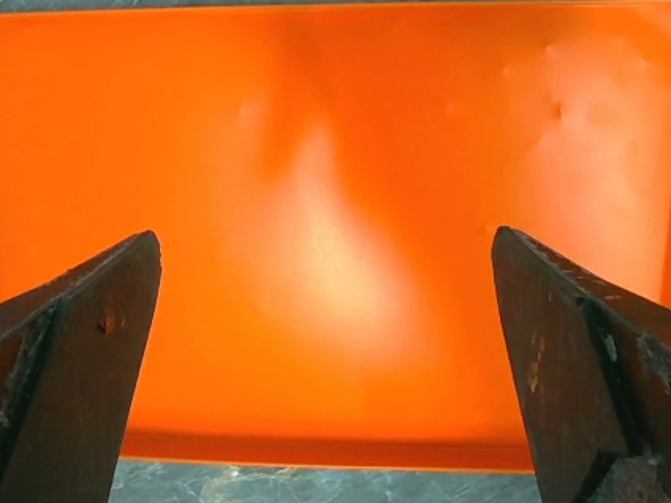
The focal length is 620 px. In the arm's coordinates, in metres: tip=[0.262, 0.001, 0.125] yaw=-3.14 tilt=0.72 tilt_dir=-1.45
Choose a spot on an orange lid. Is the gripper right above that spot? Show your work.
Orange lid: pixel (323, 181)
Where the gripper would land: (355, 163)
Offset right in the image ≈ -0.014 m
Offset up in the image ≈ -0.008 m
Image right, in the arm's axes = (cos(yaw), sin(yaw)) = (cos(-3.14), sin(-3.14)) = (-1.000, -0.002)
Image up, in the arm's axes = (-sin(yaw), cos(yaw)) = (0.002, -1.000)
Move = offset right × image right + offset up × image up = -0.014 × (-1.000, -0.002) + (-0.008) × (0.002, -1.000) = (0.014, 0.008) m
Goal = tip + move = (0.262, 0.001) + (0.014, 0.008) = (0.276, 0.009) m
Distance to move = √(0.014² + 0.008²) = 0.016 m
Lined up (within 0.02 m)? 0.016 < 0.02, so yes
